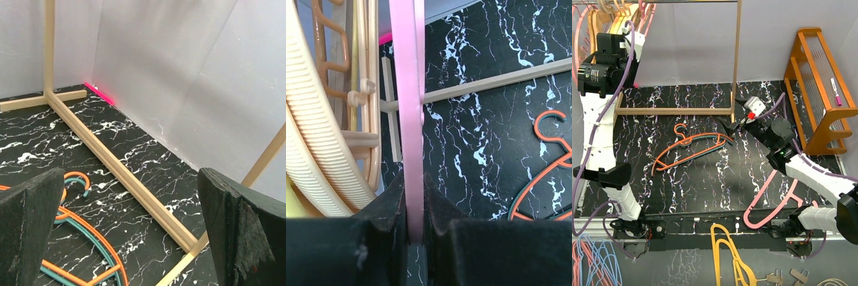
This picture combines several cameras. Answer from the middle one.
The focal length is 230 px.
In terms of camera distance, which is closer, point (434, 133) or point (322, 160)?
point (322, 160)

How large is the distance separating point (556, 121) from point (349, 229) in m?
0.52

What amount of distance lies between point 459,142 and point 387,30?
353mm

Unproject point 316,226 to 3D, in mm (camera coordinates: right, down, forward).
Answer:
(-16, 12, 33)

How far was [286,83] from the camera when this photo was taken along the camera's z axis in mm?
94

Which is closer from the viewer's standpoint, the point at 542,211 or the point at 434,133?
the point at 542,211

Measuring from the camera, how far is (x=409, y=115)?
81mm

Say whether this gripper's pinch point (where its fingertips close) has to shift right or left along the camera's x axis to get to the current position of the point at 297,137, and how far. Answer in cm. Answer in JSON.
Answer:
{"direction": "left", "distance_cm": 5.1}

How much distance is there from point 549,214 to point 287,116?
50.2cm

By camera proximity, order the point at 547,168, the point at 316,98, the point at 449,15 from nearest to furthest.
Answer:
the point at 316,98
the point at 547,168
the point at 449,15

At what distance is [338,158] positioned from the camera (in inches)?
4.42

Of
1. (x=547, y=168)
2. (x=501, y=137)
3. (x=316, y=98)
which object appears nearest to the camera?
(x=316, y=98)

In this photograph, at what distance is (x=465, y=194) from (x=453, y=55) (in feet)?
1.06

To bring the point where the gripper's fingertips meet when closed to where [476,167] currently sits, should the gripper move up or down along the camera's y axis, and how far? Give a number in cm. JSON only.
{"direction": "down", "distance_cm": 3.5}

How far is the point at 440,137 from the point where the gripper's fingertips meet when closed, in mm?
410

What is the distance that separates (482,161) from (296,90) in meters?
0.46

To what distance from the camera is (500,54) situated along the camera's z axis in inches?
20.29

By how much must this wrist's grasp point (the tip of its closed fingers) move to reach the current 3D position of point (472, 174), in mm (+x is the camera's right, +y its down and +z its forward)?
(105, 51, 378)

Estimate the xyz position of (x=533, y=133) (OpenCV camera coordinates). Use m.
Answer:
(0.213, -0.020, 0.487)

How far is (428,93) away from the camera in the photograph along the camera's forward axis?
20.69 inches

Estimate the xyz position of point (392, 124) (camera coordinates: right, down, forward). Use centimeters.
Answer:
(-9.1, -4.7, 57.9)

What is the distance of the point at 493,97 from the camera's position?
518mm

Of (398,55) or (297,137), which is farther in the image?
(297,137)

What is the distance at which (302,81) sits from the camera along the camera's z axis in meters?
0.10

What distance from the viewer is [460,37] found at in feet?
1.80

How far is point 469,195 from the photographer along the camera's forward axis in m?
0.53

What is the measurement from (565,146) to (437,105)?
280mm
